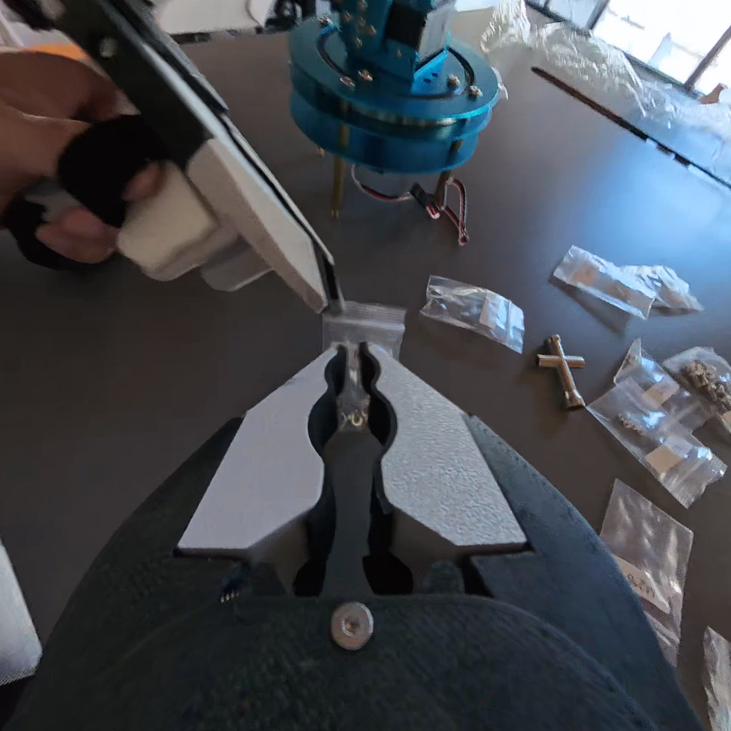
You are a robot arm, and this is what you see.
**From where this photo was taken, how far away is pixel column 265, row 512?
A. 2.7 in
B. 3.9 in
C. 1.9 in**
A

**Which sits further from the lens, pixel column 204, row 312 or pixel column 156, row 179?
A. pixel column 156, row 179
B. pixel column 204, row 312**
B

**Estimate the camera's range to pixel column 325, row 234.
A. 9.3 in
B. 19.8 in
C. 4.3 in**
A

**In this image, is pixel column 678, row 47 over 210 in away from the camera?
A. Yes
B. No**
B

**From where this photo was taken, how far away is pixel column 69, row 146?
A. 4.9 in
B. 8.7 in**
A

